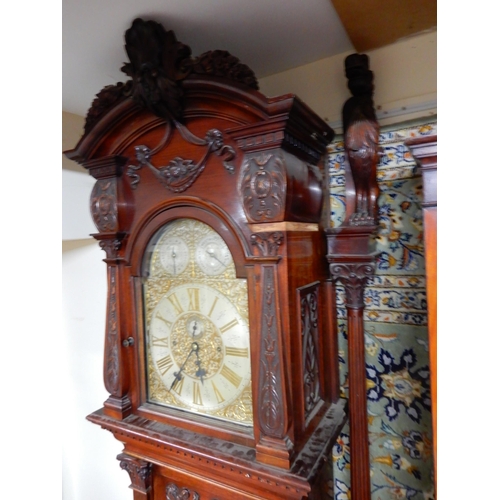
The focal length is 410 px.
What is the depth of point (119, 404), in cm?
109.3
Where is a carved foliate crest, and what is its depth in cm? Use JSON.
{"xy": [163, 72], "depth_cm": 94.0}
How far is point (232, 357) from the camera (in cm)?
98.6
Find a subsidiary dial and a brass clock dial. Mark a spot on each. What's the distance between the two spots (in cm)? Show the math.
Subsidiary dial: pixel (213, 255), depth ≈ 100.0 cm
Brass clock dial: pixel (196, 325), depth ≈ 103.4 cm
Offset across the image ≈ 18.2 cm
Depth offset = 103.4 − 100.0 = 3.4 cm
Total distance = √(offset across the image² + depth offset²) = √(18.2² + 3.4²) = 18.5 cm
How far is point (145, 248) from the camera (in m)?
1.075
